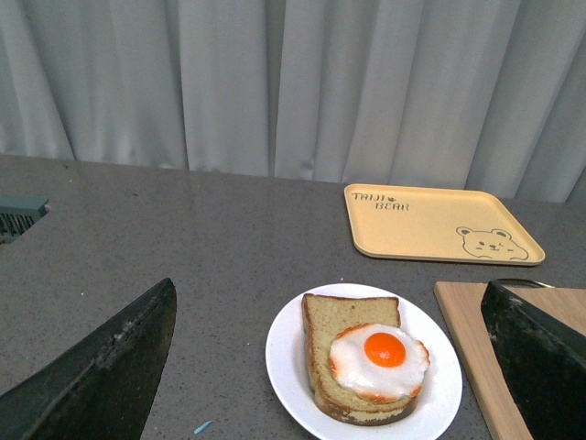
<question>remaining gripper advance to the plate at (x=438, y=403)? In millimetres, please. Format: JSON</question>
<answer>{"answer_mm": 131}</answer>
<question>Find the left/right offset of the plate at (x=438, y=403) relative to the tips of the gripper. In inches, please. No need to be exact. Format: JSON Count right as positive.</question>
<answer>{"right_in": 5}</answer>
